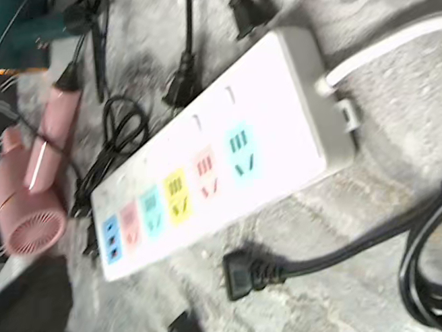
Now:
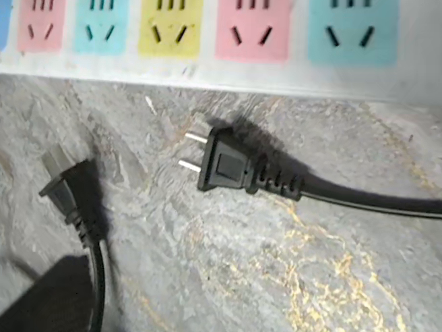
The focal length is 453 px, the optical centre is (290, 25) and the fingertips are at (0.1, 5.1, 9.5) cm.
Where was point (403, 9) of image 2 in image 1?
[257, 136]
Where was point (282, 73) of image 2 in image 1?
[230, 204]
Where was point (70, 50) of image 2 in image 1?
[147, 241]
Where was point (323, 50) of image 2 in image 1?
[238, 180]
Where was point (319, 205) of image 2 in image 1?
[297, 280]
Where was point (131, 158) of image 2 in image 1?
[208, 298]
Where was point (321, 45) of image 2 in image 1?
[237, 178]
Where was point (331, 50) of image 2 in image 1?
[241, 178]
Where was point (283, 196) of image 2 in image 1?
[274, 283]
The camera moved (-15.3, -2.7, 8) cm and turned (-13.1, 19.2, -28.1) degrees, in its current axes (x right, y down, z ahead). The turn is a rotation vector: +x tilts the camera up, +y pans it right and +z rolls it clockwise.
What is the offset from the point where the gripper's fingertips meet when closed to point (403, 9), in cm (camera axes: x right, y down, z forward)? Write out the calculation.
In image 1: (257, 136)
Lens distortion: small
Corrected for the turn = (257, 136) rotated by (13.1, -19.2, 28.1) degrees = (75, -30)
Parallax in x = 75 − 403 = -328 px
Pixels from centre = 75 − 290 = -215 px
Depth = (focal length × move right − pixels from centre × move ahead) / parallax = (453 × (-15.3) − (-215) × 8) / (-328) = (-6930.9 − (-1720)) / (-328) = -5210.9 / (-328) = 15.9 cm
Right of the camera = (x − centre x) × depth / focal length = (403 − 290) × 15.9 / 453 = 4.0 cm
Down from the camera = (y − centre y) × depth / focal length = (9 − 25) × 15.9 / 453 = -0.6 cm
Offset = (right, down, depth) − fingertips = (4.0, -0.6, 15.9) − (0.1, 5.1, 9.5) = (3.9, -5.7, 6.4) cm
If I closed now, would that point be between the fingertips? no
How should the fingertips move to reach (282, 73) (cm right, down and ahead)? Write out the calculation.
In image 1: (230, 204)
Lens distortion: small
Corrected for the turn = (230, 204) rotated by (13.1, -19.2, 28.1) degrees = (14, 20)
Parallax in x = 14 − 282 = -268 px
Pixels from centre = 14 − 290 = -276 px
Depth = (focal length × move right − pixels from centre × move ahead) / parallax = (453 × (-15.3) − (-276) × 8) / (-268) = (-6930.9 − (-2208)) / (-268) = -4722.9 / (-268) = 17.6 cm
Right of the camera ≈ -0.3 cm
Down from the camera ≈ 1.7 cm
Offset = (right, down, depth) − fingertips = (-0.3, 1.7, 17.6) − (0.1, 5.1, 9.5) = (-0.4, -3.4, 8.1) cm
If I closed now, would that point be between the fingertips? no
